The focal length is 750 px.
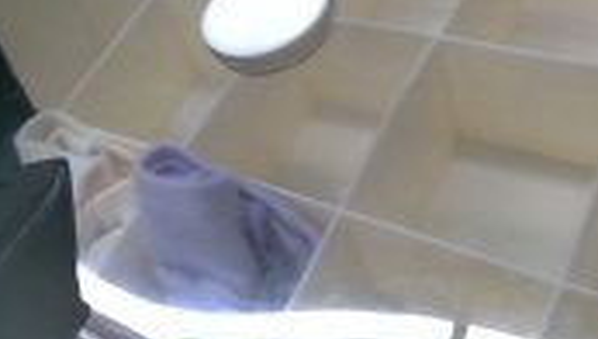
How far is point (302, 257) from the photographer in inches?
8.11

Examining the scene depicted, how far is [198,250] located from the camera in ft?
0.66

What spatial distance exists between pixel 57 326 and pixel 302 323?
0.11 m

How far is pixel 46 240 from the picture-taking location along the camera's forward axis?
86mm

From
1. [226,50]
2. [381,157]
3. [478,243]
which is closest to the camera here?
[226,50]

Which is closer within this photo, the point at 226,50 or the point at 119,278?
the point at 226,50

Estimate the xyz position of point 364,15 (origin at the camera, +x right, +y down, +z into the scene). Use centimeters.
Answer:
(2.6, -6.0, 29.3)

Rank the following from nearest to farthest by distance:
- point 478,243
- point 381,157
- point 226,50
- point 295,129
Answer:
point 226,50 < point 381,157 < point 478,243 < point 295,129

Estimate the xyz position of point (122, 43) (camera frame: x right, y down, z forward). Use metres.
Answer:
(-0.064, -0.046, 0.270)

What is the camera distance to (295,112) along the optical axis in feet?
0.89

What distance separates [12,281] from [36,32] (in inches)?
9.78

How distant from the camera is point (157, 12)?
0.28 m

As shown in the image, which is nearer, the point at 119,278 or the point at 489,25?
the point at 119,278

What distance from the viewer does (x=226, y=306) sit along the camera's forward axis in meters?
0.20

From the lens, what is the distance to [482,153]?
24.8 centimetres

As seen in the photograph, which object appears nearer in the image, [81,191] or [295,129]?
[81,191]

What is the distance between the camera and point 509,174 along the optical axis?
0.24 metres

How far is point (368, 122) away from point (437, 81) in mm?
45

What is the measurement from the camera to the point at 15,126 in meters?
0.24

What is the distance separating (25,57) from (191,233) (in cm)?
14.5

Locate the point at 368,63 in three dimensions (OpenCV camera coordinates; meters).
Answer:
(0.023, -0.035, 0.247)

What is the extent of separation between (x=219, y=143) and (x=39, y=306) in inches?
6.16

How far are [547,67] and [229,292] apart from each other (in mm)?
107
